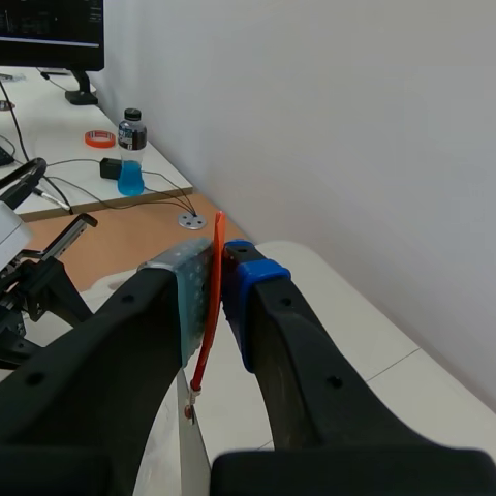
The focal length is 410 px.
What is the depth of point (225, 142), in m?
1.03
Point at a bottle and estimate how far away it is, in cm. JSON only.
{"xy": [131, 128], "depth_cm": 97.2}
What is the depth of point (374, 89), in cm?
67.0
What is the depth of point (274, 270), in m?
0.10
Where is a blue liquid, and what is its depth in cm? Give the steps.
Pixel: (131, 183)
Edges: (131, 161), (131, 195)
Span in pixels = 195 - 161 = 34 px
Physical span ~ 9.0 cm
Depth = focal length * physical span / span in pixels = 410 * 9.0 / 34 = 108.5 cm
